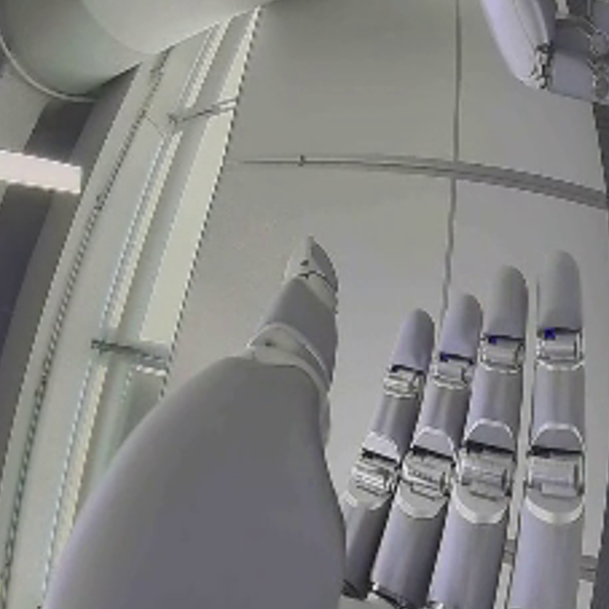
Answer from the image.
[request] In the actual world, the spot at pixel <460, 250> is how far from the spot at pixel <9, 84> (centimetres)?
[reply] 245.1
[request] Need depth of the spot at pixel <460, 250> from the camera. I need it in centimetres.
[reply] 97.3
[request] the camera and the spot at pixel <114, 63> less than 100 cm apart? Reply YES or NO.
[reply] NO
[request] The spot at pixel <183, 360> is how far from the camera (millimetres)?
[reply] 1226
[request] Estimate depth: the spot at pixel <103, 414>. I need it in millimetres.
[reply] 1693
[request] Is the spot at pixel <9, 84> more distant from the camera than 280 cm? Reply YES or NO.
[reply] NO
